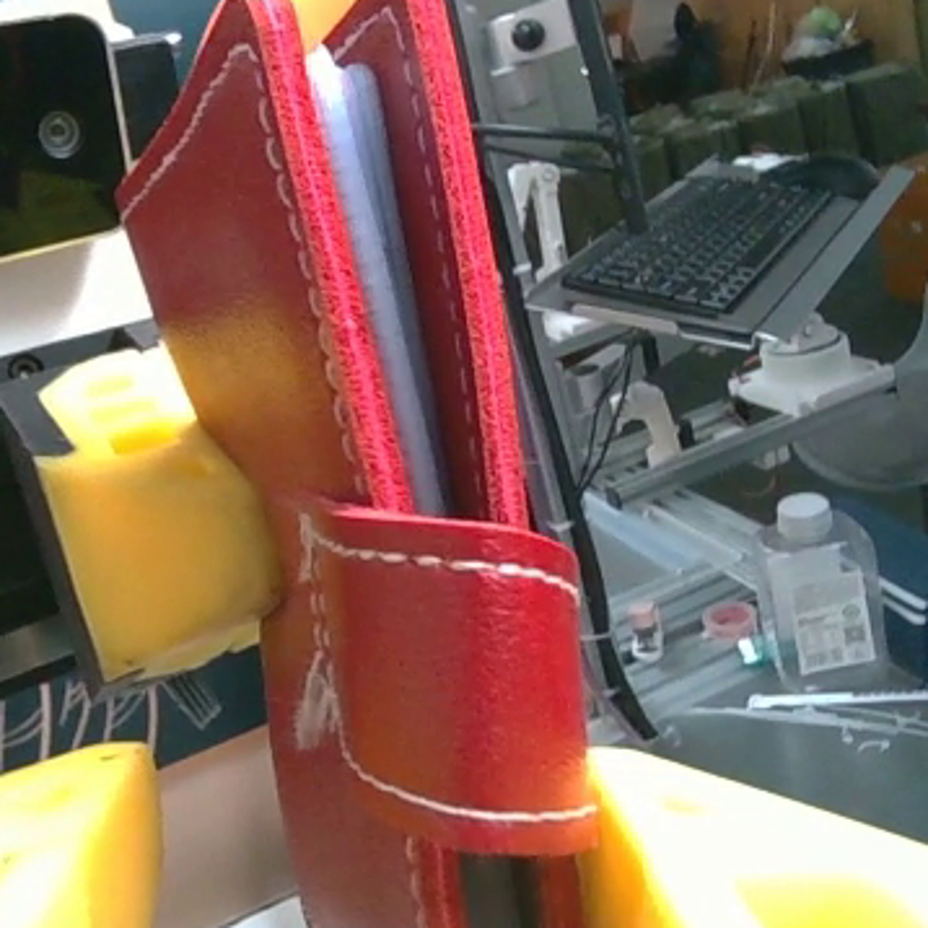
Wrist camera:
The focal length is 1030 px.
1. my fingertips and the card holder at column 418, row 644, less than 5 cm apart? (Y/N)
Y
